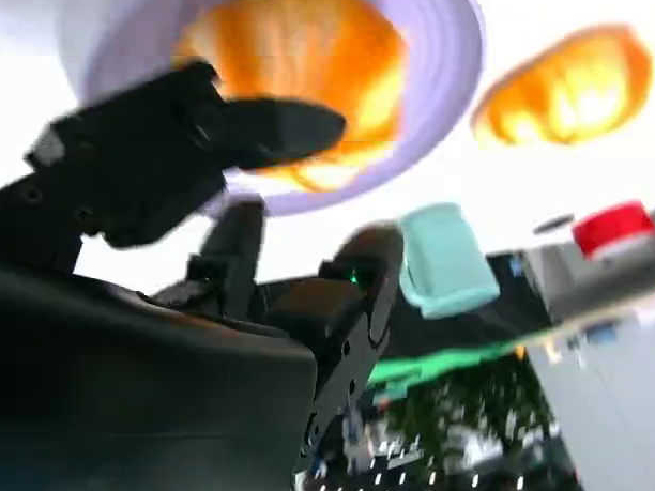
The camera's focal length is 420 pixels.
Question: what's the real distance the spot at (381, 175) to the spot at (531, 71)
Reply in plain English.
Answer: The vector from the spot at (381, 175) to the spot at (531, 71) has a length of 10.8 centimeters.

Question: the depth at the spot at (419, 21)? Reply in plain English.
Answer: In this image, the depth of the spot at (419, 21) is roughly 19.4 centimeters.

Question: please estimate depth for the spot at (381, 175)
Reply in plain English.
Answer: The spot at (381, 175) lies at roughly 28.2 centimeters from the camera.

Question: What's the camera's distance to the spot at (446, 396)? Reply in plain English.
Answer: The spot at (446, 396) has a depth from the camera of 393.8 centimeters.

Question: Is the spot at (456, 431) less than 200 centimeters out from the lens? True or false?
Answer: False

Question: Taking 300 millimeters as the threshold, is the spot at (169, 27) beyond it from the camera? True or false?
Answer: False

